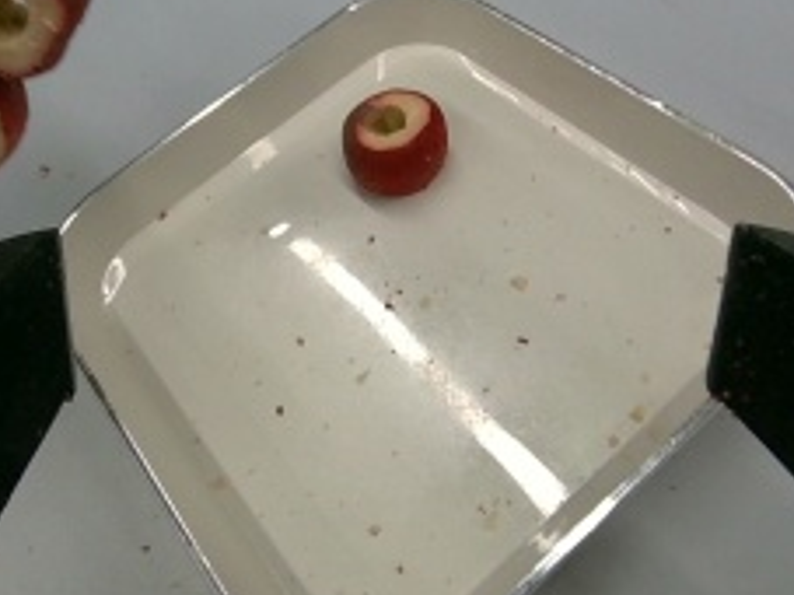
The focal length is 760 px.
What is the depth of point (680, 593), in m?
0.146
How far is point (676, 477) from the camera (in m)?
0.158
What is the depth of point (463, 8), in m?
0.229
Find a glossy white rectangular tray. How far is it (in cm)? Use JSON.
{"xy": [397, 372], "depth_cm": 18.2}
